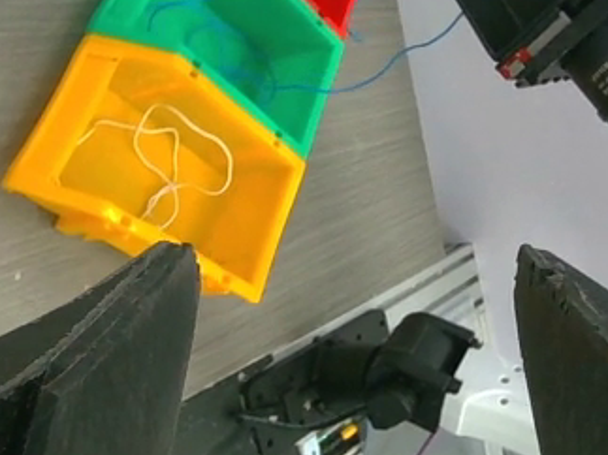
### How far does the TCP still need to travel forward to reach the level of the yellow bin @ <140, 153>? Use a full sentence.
Depth-wise, along the approach, the yellow bin @ <140, 153> lies in front of the fingers by 0.279 metres.

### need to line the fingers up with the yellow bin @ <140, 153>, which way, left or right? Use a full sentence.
The yellow bin @ <140, 153> lies to the gripper's left.

